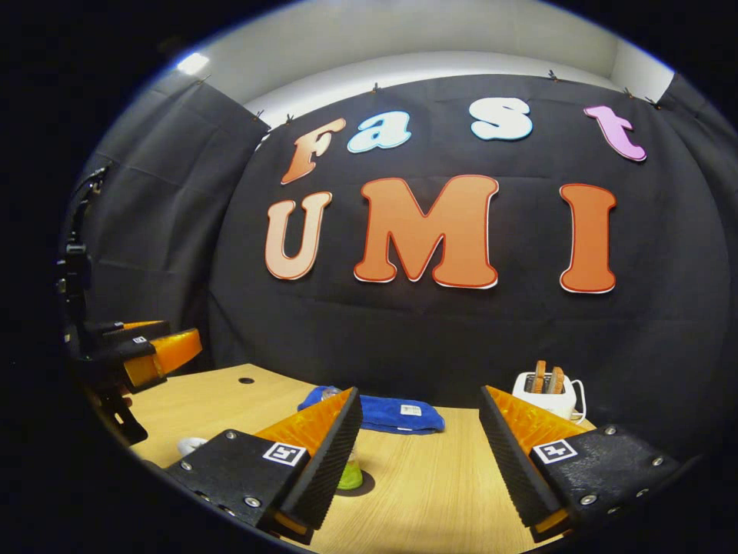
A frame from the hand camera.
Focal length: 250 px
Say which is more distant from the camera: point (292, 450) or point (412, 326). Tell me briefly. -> Probably point (412, 326).
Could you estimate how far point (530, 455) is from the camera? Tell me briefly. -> 5.3 centimetres.
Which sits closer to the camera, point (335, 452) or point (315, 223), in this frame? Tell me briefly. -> Point (335, 452), by the look of it.
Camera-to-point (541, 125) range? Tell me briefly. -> About 43.4 centimetres from the camera.
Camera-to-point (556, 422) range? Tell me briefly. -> Maybe 6.9 centimetres.
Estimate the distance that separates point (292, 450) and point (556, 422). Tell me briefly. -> About 11.6 centimetres.
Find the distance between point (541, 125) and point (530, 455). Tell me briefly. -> About 79.8 centimetres.
